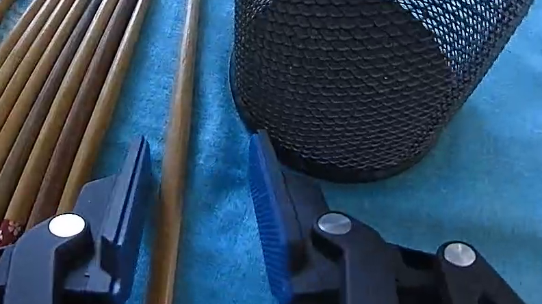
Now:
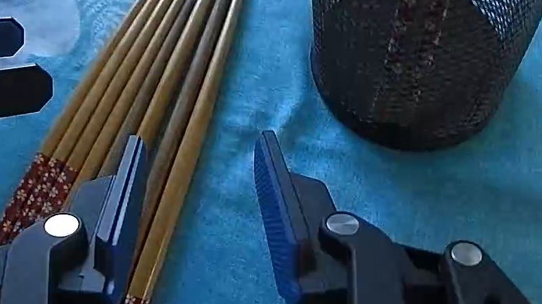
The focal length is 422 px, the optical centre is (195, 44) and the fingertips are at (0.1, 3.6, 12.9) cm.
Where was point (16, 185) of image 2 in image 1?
out of view
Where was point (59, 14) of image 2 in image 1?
out of view
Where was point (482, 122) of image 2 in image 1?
[424, 147]
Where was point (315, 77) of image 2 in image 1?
[235, 94]
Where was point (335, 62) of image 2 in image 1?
[262, 77]
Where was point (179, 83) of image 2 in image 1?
[75, 96]
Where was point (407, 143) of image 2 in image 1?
[340, 173]
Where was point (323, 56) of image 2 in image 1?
[246, 69]
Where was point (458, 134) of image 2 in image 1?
[398, 160]
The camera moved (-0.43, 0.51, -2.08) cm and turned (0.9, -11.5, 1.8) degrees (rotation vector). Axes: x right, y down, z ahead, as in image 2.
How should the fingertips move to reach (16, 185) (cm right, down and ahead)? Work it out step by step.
Same point in image 1: out of view, so can't triangulate
Depth by eye ≈ 15.6 cm
Right of the camera ≈ -7.4 cm
Down from the camera ≈ 5.8 cm
Offset = (right, down, depth) − fingertips = (-7.4, 5.8, 15.6) − (0.1, 3.6, 12.9) = (-7.5, 2.2, 2.7) cm
Between the fingers? no
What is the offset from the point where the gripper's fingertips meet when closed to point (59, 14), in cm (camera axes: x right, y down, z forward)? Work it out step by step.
Same point in image 1: out of view, so can't triangulate
Depth by eye ≈ 21.9 cm
Right of the camera ≈ -7.4 cm
Down from the camera ≈ -1.6 cm
Offset = (right, down, depth) − fingertips = (-7.4, -1.6, 21.9) − (0.1, 3.6, 12.9) = (-7.5, -5.2, 9.0) cm
Between the fingers? no
